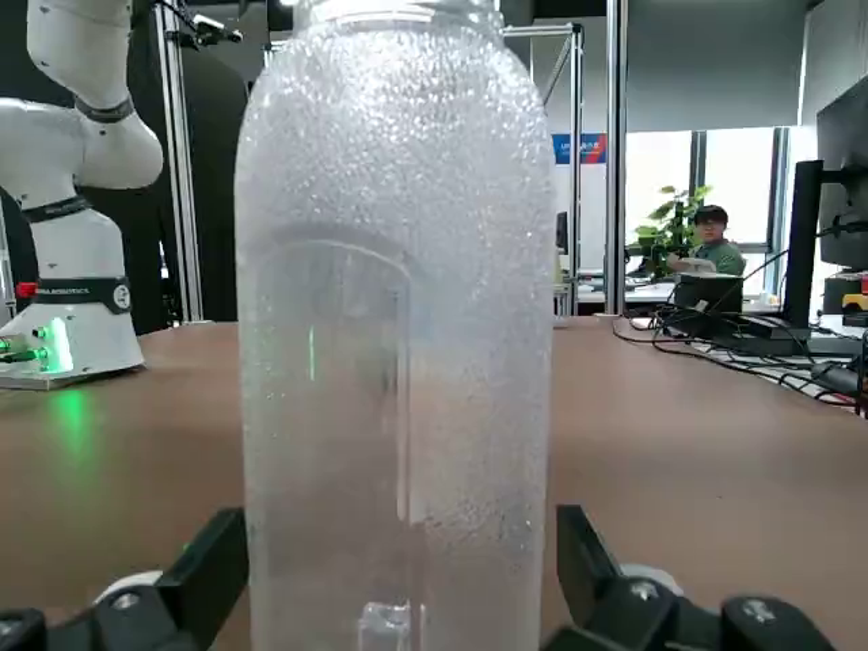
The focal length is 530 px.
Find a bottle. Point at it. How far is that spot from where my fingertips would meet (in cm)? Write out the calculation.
Where the fingertips would meet: pixel (407, 511), depth ≈ 15.6 cm
Bottle: pixel (396, 224), depth ≈ 11.2 cm
Forward = object depth - fingertip depth = 11.2 - 15.6 = -4.4 cm
Right of the fingertips ≈ 0.0 cm
Down from the fingertips ≈ -7.7 cm
Total distance = √(forward² + right² + down²) = √((-4.4)² + 0.0² + (-7.7)²) = 8.9 cm
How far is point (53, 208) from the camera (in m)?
0.703
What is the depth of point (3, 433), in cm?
53.3
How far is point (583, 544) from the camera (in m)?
0.116
